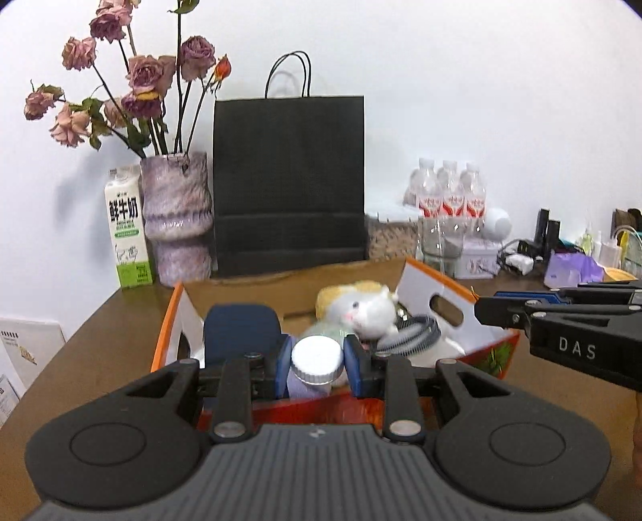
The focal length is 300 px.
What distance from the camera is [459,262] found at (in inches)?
20.94

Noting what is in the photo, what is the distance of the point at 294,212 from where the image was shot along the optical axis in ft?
1.61

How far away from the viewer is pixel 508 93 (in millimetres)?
542

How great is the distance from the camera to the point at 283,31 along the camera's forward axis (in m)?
0.46

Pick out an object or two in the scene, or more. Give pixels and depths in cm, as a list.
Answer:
- purple packet [572, 271]: 41.5 cm
- red cardboard box [498, 353]: 23.1 cm
- navy pouch [241, 333]: 25.8 cm
- black paper bag [289, 184]: 47.7 cm
- plush toy [361, 309]: 29.0 cm
- white bottle cap [315, 360]: 12.9 cm

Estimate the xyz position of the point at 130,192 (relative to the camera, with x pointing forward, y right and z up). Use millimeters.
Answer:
(458, -345, 139)

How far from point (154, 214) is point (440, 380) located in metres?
0.49

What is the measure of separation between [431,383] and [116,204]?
1.871 feet

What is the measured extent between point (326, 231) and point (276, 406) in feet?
1.21

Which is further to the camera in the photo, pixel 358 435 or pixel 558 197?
pixel 558 197

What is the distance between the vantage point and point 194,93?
48.6 centimetres

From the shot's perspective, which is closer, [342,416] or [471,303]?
[342,416]

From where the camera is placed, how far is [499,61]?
509 millimetres

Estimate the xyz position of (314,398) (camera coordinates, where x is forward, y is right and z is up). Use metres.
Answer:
(0.178, -0.003, -0.083)

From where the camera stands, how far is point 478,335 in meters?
0.29

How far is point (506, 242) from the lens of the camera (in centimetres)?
67.8

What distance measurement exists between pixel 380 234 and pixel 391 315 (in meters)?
0.25

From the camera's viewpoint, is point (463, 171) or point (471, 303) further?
point (463, 171)
